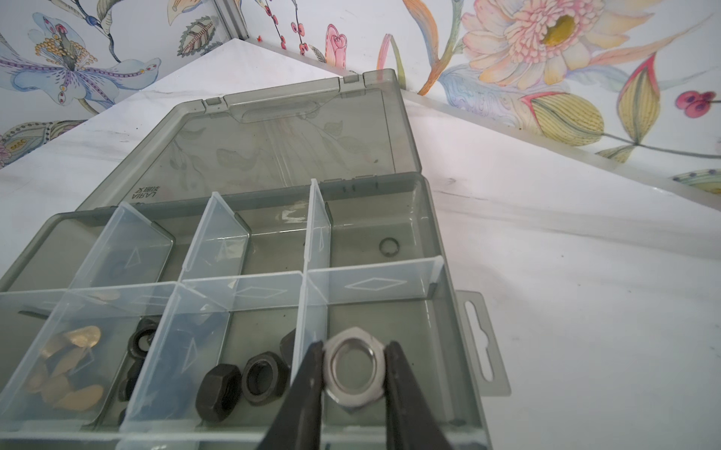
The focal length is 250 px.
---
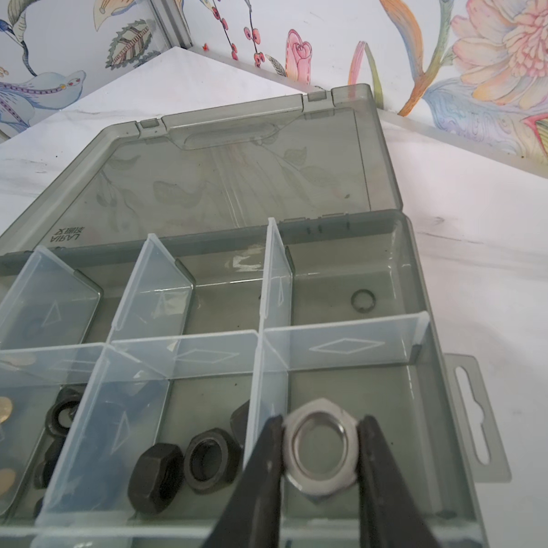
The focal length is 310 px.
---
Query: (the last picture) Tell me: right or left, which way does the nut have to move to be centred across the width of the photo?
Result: Right
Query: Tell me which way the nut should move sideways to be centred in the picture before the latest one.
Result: Right
